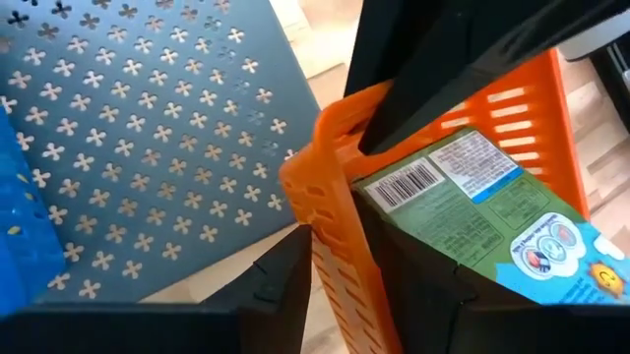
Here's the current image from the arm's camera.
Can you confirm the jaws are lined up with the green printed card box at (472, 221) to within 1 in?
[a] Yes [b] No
[b]
